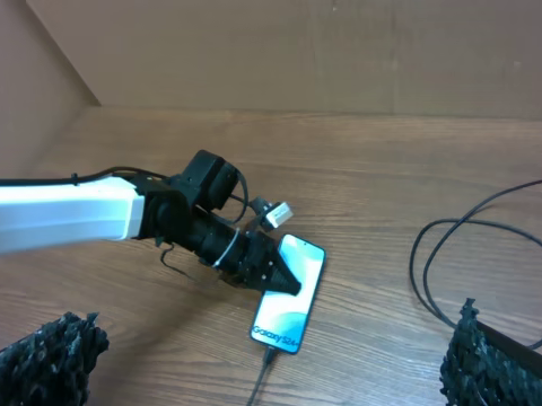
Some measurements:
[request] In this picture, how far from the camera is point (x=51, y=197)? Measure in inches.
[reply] 12.6
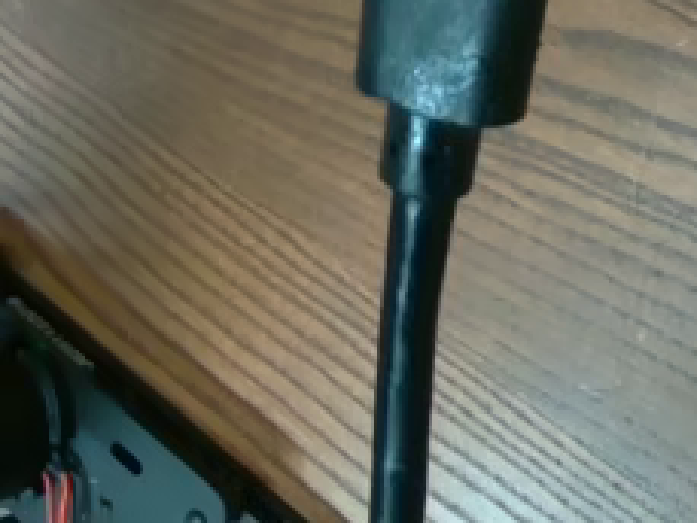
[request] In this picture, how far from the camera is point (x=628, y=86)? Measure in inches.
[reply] 11.1
